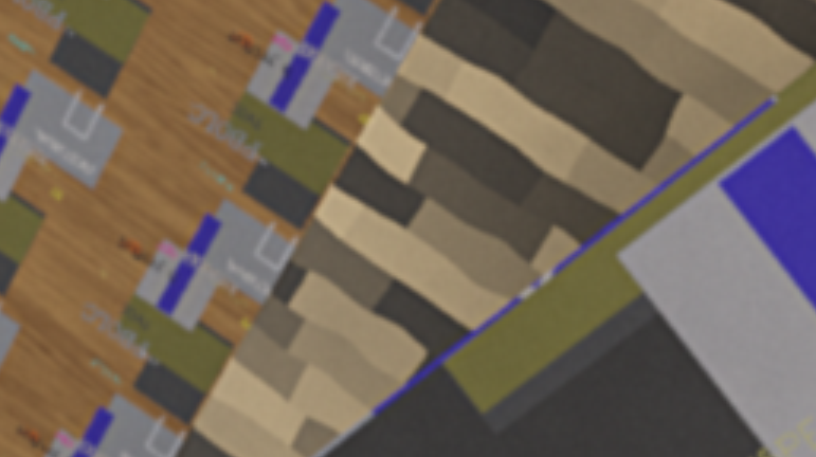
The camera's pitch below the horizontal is 73°.
